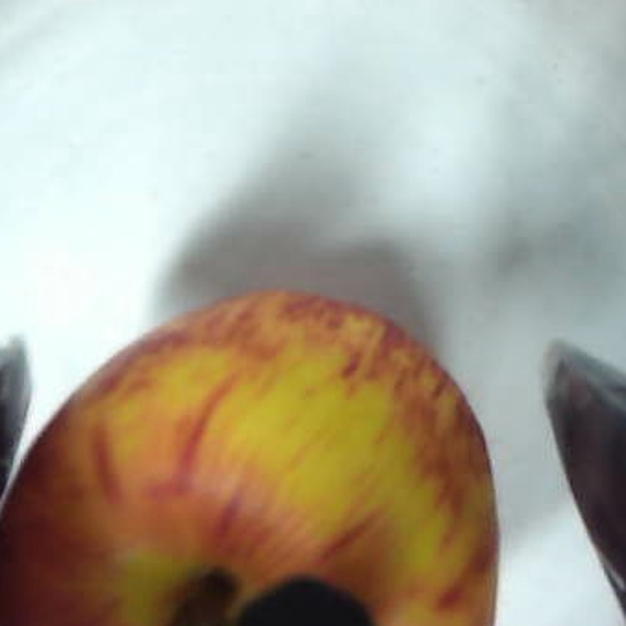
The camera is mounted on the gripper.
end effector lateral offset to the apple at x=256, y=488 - Left: 4 mm.
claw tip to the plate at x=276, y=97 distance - 53 mm.
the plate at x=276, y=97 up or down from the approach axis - Up.
